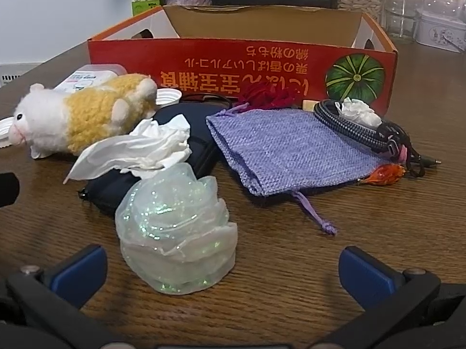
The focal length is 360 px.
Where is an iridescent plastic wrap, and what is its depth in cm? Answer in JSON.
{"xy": [176, 234], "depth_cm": 15.9}
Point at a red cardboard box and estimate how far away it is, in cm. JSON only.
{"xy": [318, 52], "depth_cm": 32.6}
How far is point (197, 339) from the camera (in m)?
0.16
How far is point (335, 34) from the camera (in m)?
0.53
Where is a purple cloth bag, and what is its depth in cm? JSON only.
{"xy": [278, 152], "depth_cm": 25.3}
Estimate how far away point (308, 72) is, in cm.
34.1
